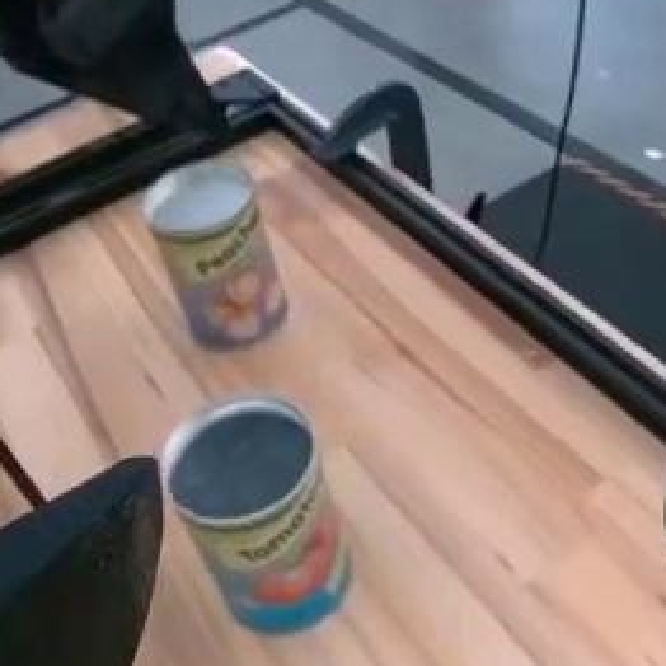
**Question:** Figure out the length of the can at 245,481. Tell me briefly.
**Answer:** About 113 mm, I think.

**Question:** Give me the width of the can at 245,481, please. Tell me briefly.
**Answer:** The can at 245,481: about 57 mm.

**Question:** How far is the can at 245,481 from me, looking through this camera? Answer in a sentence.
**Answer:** That's 341 mm.

